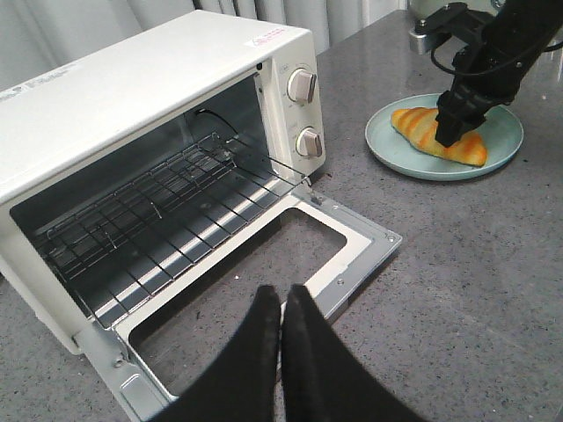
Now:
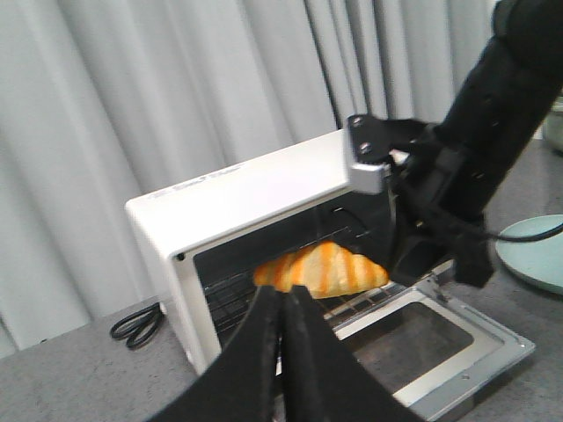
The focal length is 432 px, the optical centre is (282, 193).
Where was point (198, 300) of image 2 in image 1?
[30, 257]
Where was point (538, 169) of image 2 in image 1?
[402, 44]
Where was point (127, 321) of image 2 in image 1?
out of view
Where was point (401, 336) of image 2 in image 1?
[279, 243]
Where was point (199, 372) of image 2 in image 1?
[55, 330]
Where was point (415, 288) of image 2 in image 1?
[290, 193]
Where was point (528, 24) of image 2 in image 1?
moved
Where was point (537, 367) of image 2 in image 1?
[403, 255]
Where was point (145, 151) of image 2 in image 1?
out of view
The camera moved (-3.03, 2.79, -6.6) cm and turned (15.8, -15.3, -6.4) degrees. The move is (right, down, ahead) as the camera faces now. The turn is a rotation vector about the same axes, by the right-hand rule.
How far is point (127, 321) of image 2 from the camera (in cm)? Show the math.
In image 1: out of view, so can't triangulate
Estimated depth: about 64.2 cm
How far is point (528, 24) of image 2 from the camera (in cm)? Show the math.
In image 1: it moved, so can't triangulate
Estimated depth: about 25.5 cm
